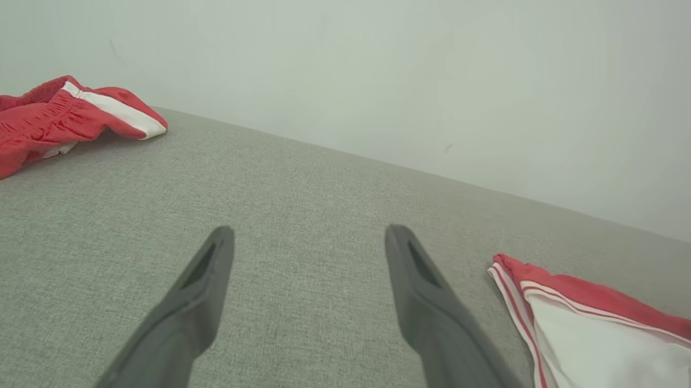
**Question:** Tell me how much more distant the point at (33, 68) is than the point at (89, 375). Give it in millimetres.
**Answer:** roughly 423 mm

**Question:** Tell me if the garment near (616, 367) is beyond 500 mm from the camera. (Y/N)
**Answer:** N

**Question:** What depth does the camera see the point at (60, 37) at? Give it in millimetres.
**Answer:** roughly 575 mm

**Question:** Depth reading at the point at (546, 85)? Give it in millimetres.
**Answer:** roughly 661 mm

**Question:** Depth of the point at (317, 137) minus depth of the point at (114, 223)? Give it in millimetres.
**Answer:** roughly 420 mm

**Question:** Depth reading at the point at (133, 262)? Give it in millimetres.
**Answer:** roughly 229 mm

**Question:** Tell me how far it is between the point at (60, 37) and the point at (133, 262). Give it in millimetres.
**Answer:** roughly 560 mm

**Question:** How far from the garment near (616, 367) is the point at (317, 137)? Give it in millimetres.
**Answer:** roughly 529 mm

